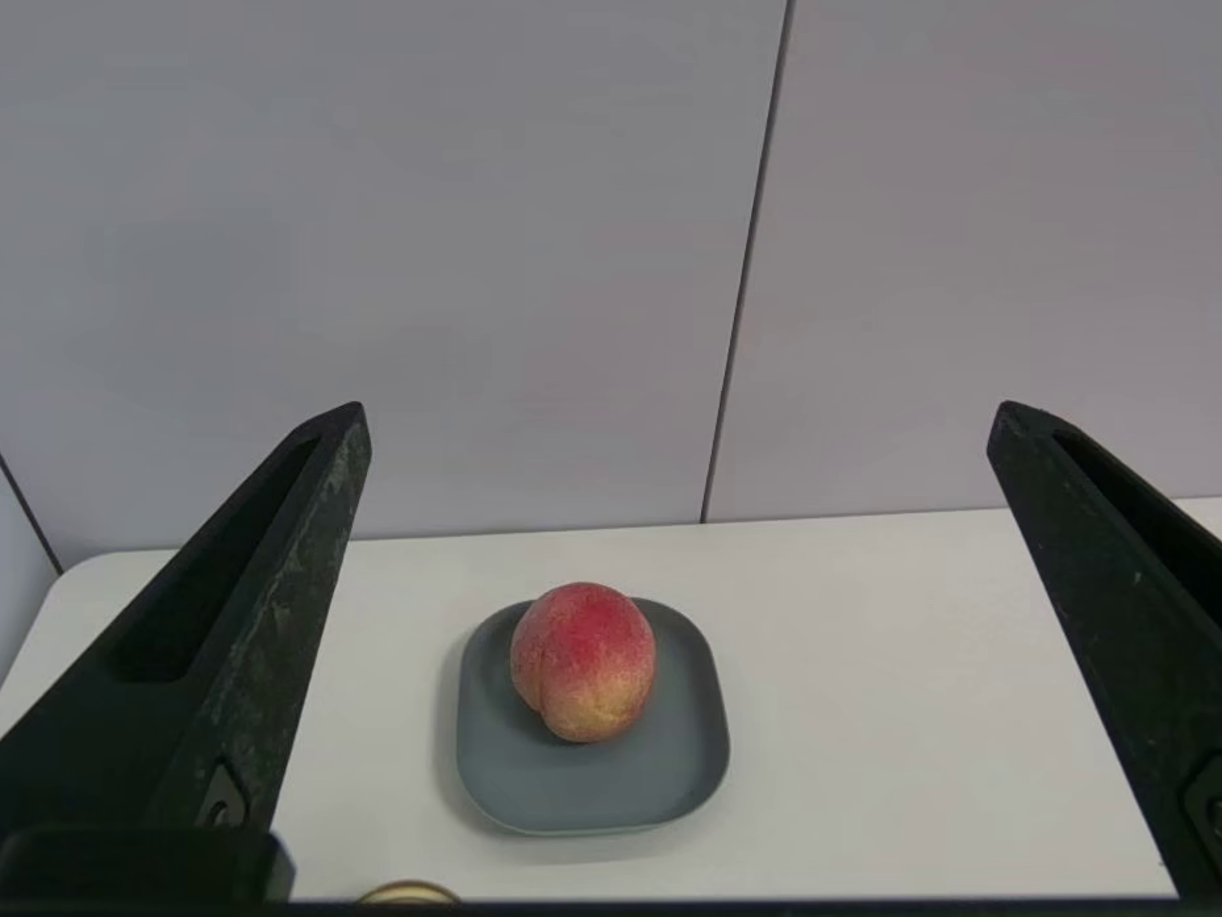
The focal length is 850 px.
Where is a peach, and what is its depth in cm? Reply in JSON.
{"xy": [583, 649], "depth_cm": 39.9}
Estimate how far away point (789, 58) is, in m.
0.36
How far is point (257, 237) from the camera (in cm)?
39.7
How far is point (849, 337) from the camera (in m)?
0.47
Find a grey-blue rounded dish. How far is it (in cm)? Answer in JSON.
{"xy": [553, 787], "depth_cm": 40.9}
